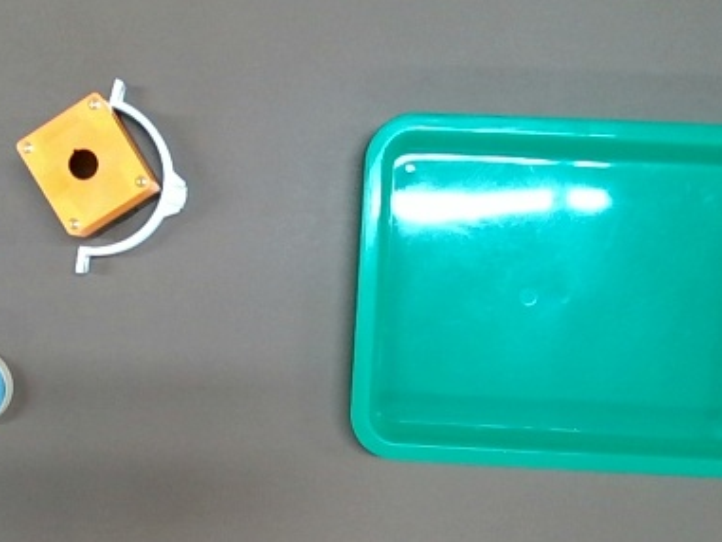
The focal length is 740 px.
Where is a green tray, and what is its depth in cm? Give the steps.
Position in the image: (582, 287)
Endpoints: (576, 467), (594, 122)
Size in pixels = sqrt((594 - 576)**2 + (467 - 122)**2) = 345 px
Real size ~ 25.9 cm
Distance = focal length * real size / size in pixels = 740 * 25.9 / 345 = 55.6 cm
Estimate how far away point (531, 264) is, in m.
0.573
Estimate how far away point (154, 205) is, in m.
0.582
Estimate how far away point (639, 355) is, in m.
0.575
